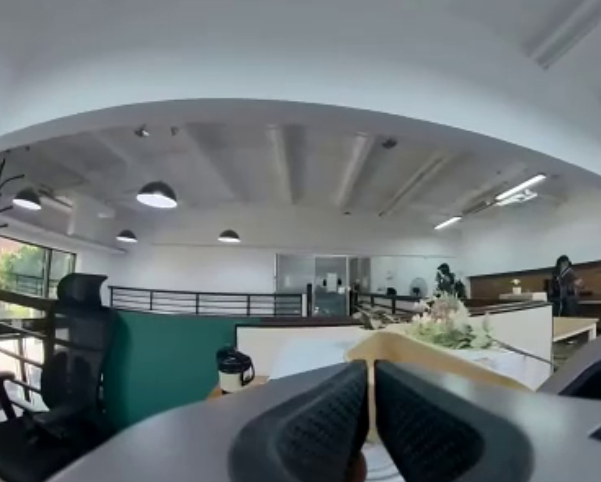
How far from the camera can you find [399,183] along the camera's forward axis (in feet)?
15.924

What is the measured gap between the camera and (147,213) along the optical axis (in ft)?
19.278

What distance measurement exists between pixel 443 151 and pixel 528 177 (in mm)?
1788

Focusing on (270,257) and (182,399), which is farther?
(270,257)

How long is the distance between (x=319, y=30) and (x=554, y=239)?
5.262 meters

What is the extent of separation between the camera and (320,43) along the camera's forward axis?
144.8 centimetres

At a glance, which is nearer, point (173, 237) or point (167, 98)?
point (167, 98)

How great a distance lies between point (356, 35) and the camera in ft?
4.854

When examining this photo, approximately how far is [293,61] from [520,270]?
5.314m

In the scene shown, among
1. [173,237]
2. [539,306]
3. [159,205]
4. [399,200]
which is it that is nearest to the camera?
[539,306]

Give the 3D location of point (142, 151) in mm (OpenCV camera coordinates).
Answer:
(-2816, -1534, 4051)

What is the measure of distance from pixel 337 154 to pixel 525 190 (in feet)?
12.102

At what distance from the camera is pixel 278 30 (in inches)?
58.20

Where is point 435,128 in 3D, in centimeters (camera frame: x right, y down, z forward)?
(85.0, -76.0, 136.1)

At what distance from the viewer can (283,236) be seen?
225.01 inches

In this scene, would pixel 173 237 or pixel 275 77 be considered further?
pixel 173 237

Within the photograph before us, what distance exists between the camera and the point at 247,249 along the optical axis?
19.112 feet

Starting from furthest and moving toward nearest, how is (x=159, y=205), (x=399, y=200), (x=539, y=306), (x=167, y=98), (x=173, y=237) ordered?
(x=173, y=237) > (x=399, y=200) > (x=159, y=205) > (x=167, y=98) > (x=539, y=306)

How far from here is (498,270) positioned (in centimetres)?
407.9

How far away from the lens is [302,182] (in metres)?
5.473

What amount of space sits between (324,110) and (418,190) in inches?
161.22

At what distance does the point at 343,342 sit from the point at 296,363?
156 millimetres

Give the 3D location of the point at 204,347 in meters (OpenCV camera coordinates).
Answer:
(-0.432, 0.457, 1.043)
